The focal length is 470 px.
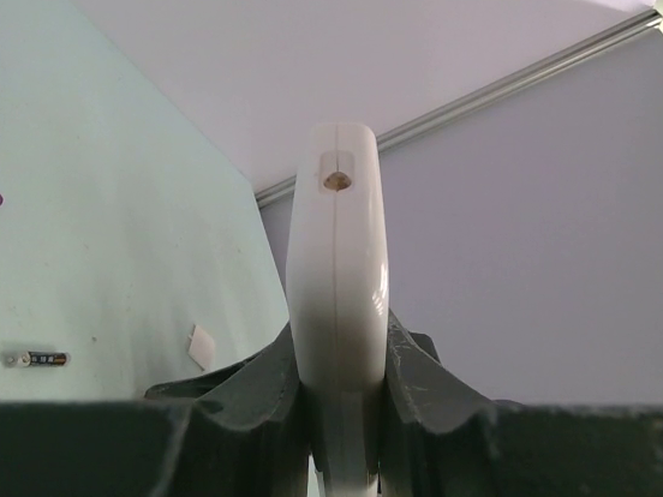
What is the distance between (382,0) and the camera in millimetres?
733

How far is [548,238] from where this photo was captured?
0.864 metres

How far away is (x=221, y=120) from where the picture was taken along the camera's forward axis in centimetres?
85.0

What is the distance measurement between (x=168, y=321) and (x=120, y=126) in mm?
250

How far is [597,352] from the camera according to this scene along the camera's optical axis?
0.777 metres

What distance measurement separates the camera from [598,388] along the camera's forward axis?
760 millimetres

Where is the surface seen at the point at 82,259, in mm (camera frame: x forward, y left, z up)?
(406, 212, -10)

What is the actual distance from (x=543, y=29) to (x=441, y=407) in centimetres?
102.3

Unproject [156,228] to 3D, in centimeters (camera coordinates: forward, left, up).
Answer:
(55.0, 20.2, 2.3)

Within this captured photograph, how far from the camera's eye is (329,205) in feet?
0.283

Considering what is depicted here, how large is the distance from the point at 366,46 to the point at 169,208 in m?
0.448

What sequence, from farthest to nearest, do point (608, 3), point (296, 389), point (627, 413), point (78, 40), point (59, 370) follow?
point (608, 3)
point (78, 40)
point (59, 370)
point (296, 389)
point (627, 413)

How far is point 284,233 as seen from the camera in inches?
40.77

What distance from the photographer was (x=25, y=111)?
1.369ft

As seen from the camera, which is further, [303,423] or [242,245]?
[242,245]

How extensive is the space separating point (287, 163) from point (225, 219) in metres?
0.287

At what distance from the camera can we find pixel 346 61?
81.9cm

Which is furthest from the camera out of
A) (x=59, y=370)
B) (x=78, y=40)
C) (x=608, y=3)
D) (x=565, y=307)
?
(x=608, y=3)

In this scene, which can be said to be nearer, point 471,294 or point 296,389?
point 296,389

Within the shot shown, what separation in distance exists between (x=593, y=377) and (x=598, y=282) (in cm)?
16.6

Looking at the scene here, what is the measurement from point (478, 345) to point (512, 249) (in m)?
0.194

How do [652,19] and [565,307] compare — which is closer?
[565,307]

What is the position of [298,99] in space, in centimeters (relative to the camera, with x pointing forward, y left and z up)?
(86.3, 6.0, 27.5)
